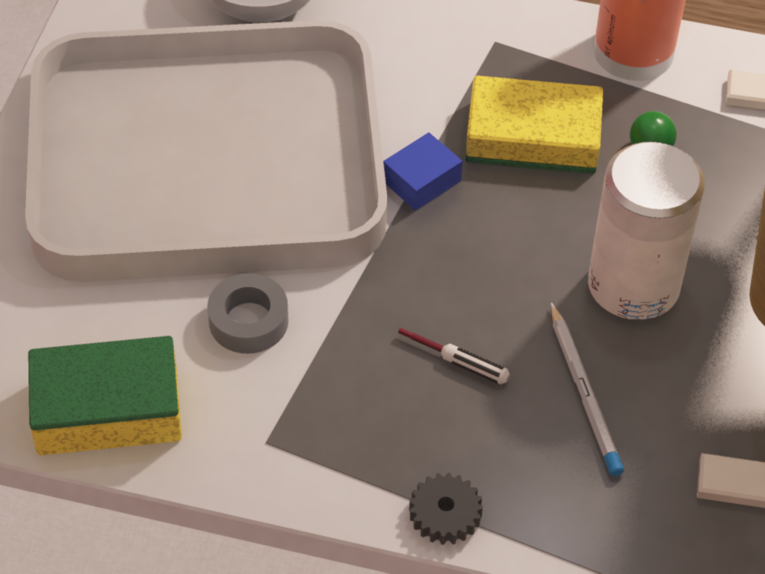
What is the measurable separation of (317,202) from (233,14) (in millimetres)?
188

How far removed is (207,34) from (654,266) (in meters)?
0.411

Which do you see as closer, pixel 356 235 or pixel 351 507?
pixel 351 507

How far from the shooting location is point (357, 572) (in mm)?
2079

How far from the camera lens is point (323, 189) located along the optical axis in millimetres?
1367

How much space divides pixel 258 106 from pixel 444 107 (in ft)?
0.471

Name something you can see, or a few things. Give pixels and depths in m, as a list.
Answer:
- sponge (534, 124): 1.372 m
- block (422, 171): 1.352 m

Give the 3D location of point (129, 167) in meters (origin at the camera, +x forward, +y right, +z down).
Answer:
(1.377, -0.189, -0.089)

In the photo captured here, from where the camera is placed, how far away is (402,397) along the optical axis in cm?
125.9

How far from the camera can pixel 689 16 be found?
1.806 metres

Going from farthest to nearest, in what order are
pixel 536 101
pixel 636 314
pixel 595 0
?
pixel 595 0 > pixel 536 101 > pixel 636 314

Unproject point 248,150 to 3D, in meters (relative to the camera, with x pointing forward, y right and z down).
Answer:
(1.389, -0.101, -0.103)

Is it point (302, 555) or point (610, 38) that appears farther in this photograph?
point (302, 555)

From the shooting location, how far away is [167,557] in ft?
6.847

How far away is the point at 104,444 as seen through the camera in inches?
48.25

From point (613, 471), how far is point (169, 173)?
1.330 ft

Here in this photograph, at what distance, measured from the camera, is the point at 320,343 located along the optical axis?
128.7 cm

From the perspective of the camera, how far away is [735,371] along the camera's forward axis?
4.186 feet
